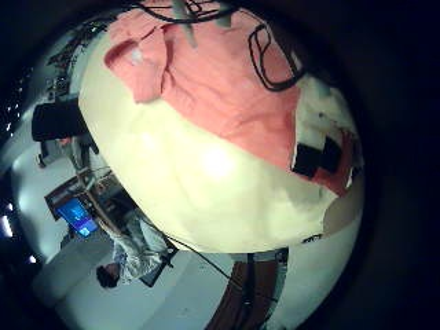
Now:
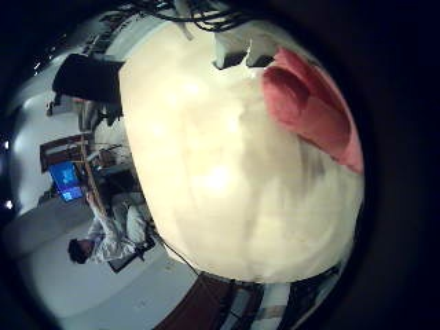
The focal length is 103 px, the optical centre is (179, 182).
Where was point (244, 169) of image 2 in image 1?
[166, 112]
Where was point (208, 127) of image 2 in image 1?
[130, 103]
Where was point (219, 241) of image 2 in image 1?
[199, 206]
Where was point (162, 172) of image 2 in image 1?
[126, 161]
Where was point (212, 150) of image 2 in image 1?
[140, 117]
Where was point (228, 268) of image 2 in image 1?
[234, 240]
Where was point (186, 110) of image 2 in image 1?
[116, 103]
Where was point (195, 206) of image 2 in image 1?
[158, 177]
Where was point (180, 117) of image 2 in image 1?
[115, 110]
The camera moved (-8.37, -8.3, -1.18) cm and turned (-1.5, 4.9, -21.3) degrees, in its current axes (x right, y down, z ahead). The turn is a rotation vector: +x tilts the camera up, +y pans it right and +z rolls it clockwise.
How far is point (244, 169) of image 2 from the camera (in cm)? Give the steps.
In image 1: (166, 112)
Lens distortion: too large to triangulate
Depth ≈ 13.3 cm
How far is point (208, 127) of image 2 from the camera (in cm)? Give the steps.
In image 1: (130, 103)
Lens distortion: too large to triangulate
Depth ≈ 14.3 cm
